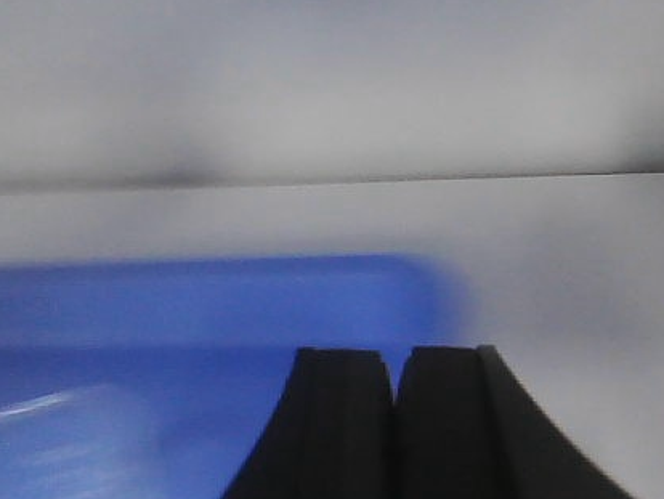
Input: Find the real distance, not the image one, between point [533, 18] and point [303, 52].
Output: ~12.0 cm
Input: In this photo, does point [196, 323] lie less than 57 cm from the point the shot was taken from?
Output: yep
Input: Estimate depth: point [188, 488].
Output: ~28.9 cm
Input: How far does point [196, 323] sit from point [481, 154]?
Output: ~17.6 cm
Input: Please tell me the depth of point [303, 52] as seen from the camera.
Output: ~41.3 cm
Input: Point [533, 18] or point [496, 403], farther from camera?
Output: point [533, 18]
